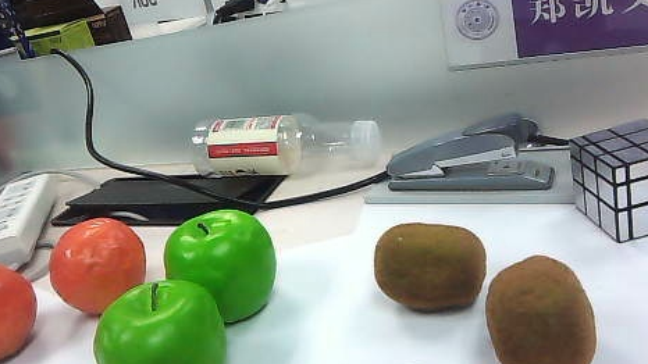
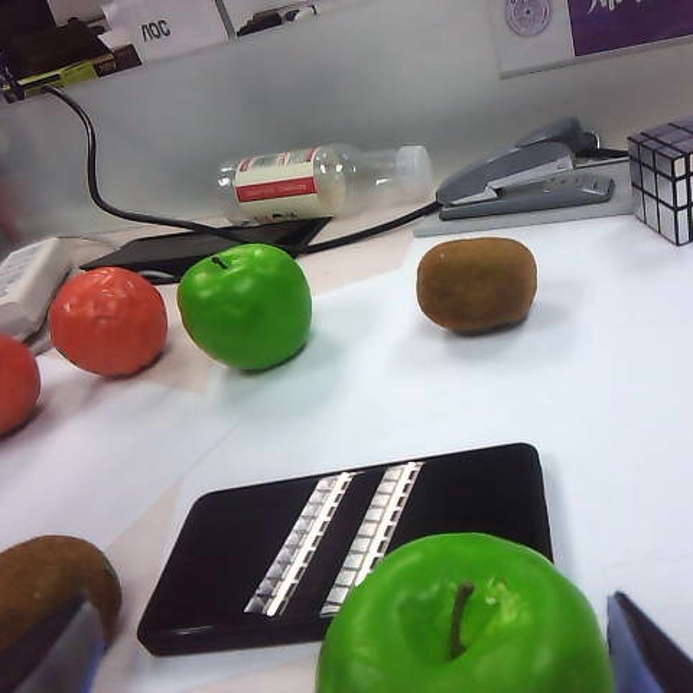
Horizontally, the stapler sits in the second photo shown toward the right.
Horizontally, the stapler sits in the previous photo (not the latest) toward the right.
